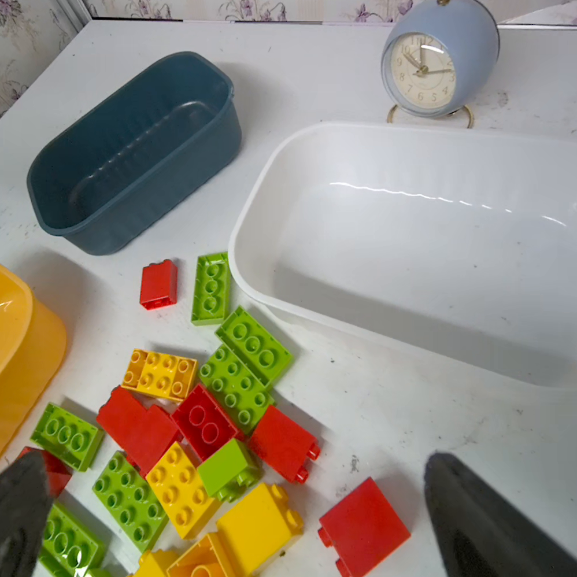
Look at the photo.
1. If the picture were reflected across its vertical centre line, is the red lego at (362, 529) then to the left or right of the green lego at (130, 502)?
left
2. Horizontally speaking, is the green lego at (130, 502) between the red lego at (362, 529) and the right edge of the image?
no
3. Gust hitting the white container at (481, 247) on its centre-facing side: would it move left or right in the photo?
right
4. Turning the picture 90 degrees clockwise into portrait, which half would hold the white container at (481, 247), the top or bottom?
bottom
